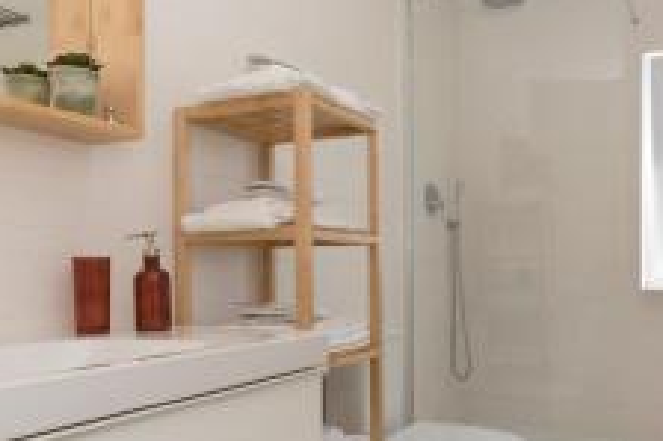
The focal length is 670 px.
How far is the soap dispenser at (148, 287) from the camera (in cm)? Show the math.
Edges: (148, 229), (155, 332)
Physical span ≈ 21.9 cm
Span in the image = sqrt((155 - 148)^2 + (332 - 229)^2) = 103 px
Depth = focal length * physical span / span in the image = 670 * 21.9 / 103 = 142.5 cm
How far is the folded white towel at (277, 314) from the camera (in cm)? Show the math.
Edges: (236, 315), (327, 315)
Physical span ≈ 22.8 cm
Span in the image = 327 - 236 = 91 px
Depth = focal length * physical span / span in the image = 670 * 22.8 / 91 = 167.9 cm
